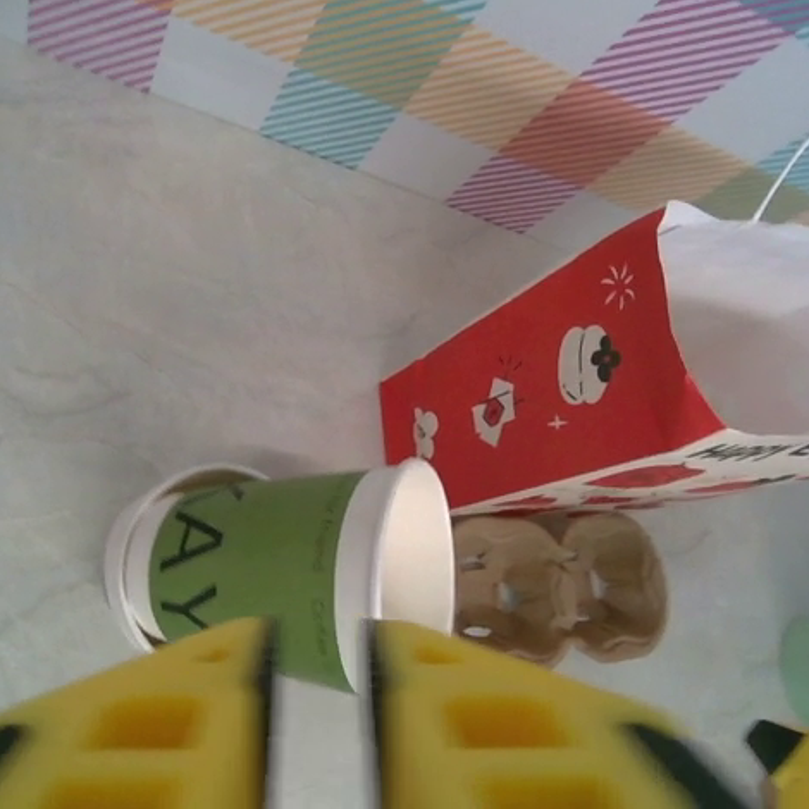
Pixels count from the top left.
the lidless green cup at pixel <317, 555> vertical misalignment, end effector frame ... 66 millimetres down
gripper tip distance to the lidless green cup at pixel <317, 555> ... 122 millimetres
